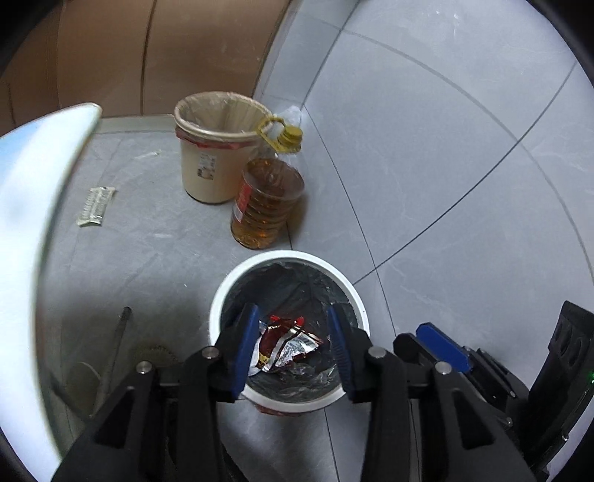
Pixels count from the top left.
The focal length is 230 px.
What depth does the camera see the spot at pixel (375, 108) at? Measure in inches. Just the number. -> 13.9
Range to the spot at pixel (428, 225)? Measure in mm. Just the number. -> 271
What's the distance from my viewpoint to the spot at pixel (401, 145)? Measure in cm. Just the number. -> 30.8
